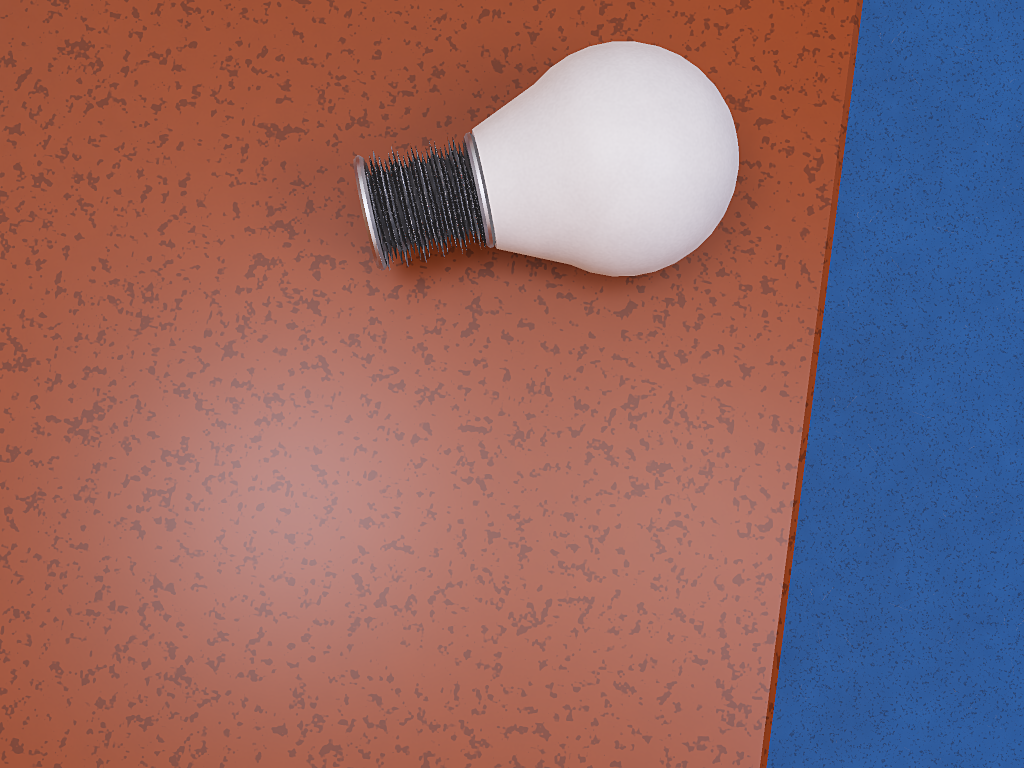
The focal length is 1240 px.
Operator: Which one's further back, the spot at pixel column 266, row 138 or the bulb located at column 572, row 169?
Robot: spot at pixel column 266, row 138
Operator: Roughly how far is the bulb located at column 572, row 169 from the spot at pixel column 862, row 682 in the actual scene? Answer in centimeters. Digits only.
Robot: 95.7
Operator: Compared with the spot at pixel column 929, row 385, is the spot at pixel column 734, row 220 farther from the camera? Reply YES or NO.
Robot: NO
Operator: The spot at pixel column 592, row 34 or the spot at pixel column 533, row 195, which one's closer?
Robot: spot at pixel column 533, row 195
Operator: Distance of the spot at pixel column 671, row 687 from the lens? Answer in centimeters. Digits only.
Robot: 28.0
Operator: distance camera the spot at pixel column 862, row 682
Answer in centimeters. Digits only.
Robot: 110.1
